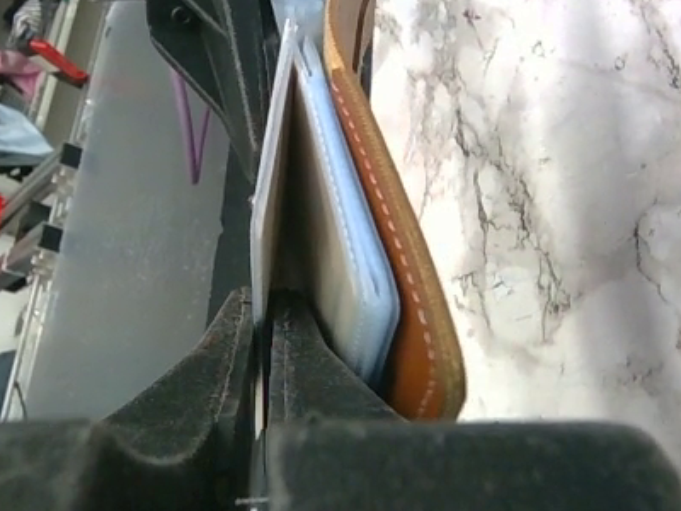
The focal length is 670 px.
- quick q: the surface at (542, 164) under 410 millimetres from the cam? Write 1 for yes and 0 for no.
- 1
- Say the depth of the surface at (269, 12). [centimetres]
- 15.8 centimetres.
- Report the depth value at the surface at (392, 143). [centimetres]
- 37.4 centimetres.
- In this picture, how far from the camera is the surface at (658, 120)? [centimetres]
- 25.7 centimetres.
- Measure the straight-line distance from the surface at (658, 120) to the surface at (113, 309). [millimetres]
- 496 millimetres.
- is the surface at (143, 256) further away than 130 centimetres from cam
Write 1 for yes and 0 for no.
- 0
